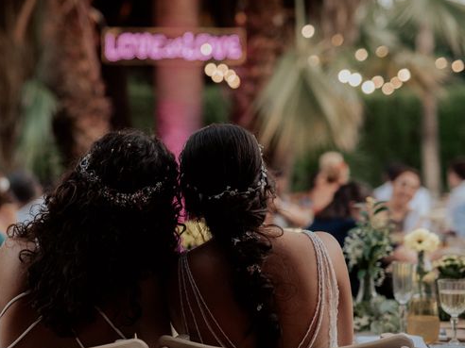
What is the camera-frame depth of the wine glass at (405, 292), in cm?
305.9
